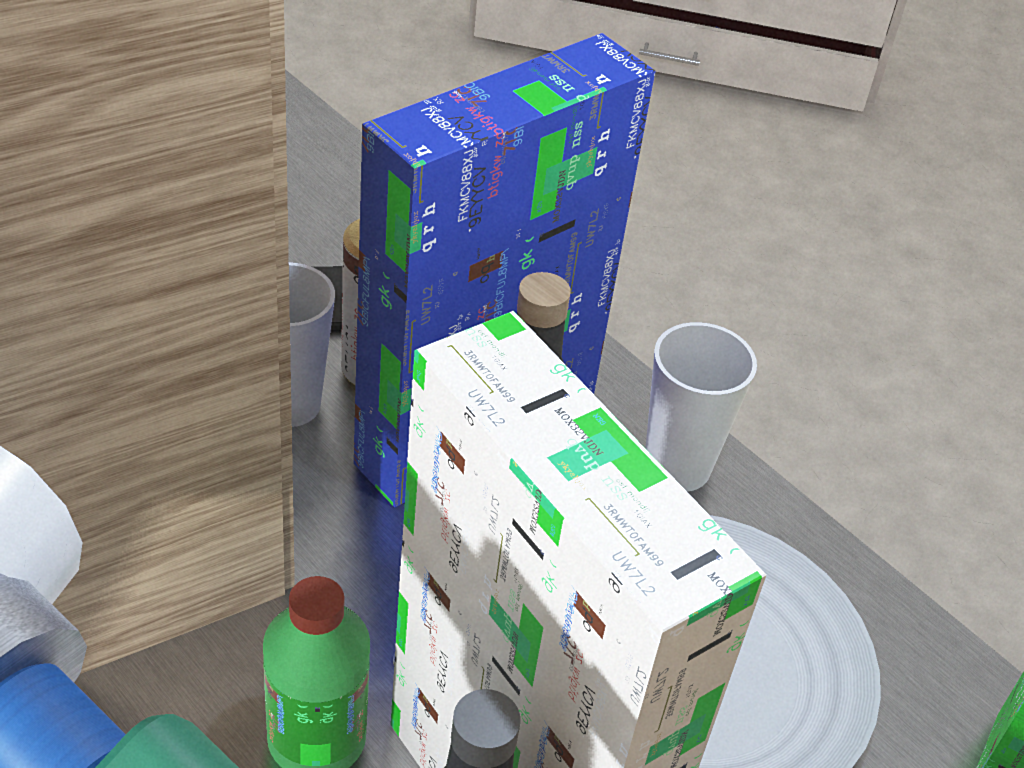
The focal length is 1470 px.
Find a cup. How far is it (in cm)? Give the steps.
Location: (692, 413)
Edge pixels: (651, 385), (733, 422)
Size in pixels = √((733 - 651)² + (422 - 385)²) = 90 px
Physical size ≈ 6.2 cm
Distance = focal length × physical size / size in pixels = 1470 × 6.2 / 90 = 101.3 cm
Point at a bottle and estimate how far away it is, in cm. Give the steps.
Location: (316, 679)
Edge pixels: (264, 672), (368, 672)
Size in pixels = 368 - 264 = 104 px
Physical size ≈ 5.8 cm
Distance = focal length × physical size / size in pixels = 1470 × 5.8 / 104 = 82.0 cm
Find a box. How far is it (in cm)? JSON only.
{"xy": [555, 568], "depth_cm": 63.8}
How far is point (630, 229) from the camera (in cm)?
246.8
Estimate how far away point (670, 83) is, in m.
2.793
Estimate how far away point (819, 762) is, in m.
0.899
